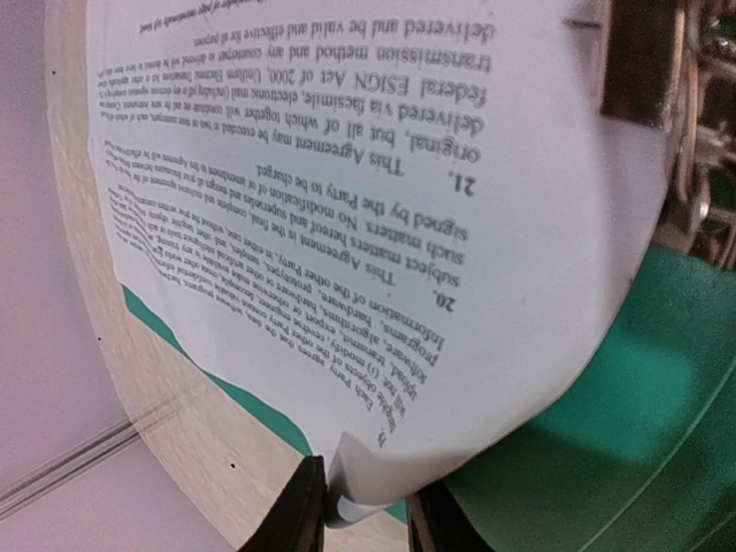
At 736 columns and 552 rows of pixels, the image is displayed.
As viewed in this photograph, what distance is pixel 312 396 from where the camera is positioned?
0.105 meters

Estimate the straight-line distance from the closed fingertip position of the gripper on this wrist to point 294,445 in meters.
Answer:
0.045

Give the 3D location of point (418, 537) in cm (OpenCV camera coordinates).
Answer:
(1.2, 5.9, 7.3)

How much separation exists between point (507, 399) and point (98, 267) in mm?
297

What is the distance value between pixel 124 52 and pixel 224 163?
0.260 ft

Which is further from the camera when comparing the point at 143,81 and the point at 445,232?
the point at 143,81

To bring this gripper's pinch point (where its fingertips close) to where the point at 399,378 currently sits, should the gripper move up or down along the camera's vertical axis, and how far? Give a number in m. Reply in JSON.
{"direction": "up", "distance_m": 0.031}

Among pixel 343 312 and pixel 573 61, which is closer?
pixel 573 61

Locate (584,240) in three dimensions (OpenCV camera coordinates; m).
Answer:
(0.030, -0.004, 0.047)

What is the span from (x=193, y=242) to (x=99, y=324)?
1.070ft

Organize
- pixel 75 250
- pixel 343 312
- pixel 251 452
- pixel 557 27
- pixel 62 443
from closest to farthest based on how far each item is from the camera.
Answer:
1. pixel 557 27
2. pixel 343 312
3. pixel 251 452
4. pixel 75 250
5. pixel 62 443

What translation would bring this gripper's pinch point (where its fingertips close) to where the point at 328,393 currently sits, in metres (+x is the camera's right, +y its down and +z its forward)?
(-0.010, -0.021, 0.006)

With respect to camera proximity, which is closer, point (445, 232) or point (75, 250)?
point (445, 232)

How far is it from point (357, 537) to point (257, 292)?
114 mm

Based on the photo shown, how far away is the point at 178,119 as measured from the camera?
0.101 metres

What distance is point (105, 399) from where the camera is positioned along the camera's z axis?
1.571ft

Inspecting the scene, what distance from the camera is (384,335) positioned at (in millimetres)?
78

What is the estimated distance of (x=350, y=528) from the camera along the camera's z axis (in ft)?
0.451

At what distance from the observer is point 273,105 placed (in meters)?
0.075

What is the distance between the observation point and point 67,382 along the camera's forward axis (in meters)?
0.414

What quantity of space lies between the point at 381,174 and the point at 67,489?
712 mm

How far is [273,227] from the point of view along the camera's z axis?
0.090m

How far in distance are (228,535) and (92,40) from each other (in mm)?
490

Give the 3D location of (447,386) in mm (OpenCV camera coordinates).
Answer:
(16, 22, 71)

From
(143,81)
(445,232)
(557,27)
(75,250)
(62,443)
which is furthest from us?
(62,443)

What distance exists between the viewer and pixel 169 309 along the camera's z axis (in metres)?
0.157

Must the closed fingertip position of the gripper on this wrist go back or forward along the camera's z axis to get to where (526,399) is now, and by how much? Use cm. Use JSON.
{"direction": "back", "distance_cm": 3.2}
